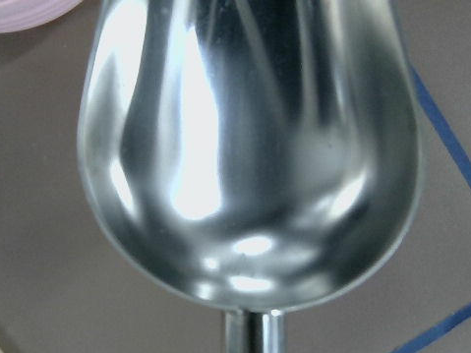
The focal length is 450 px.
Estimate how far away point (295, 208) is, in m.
0.133
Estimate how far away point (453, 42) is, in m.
0.330
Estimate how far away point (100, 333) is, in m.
0.323
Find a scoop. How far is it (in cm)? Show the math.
Position in the image: (250, 157)
Opposite edges: (107, 235), (402, 235)
Size in pixels = 402 - 107 = 295 px
Real size: about 9.6 cm
Distance from the camera = focal length * real size / size in pixels = 450 * 9.6 / 295 = 14.6 cm
